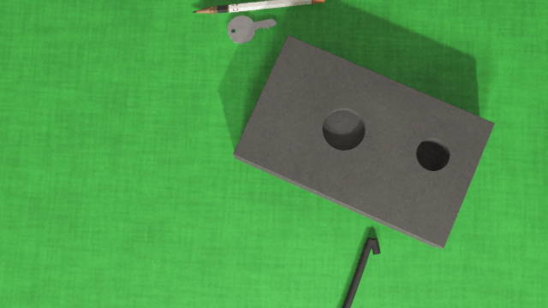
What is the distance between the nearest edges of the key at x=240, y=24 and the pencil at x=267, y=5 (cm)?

0.4 cm.

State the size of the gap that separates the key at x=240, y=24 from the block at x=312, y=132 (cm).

2.3 cm.

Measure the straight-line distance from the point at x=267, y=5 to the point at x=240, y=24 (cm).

3.0 cm.

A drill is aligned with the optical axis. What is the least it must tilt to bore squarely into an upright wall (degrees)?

83°.

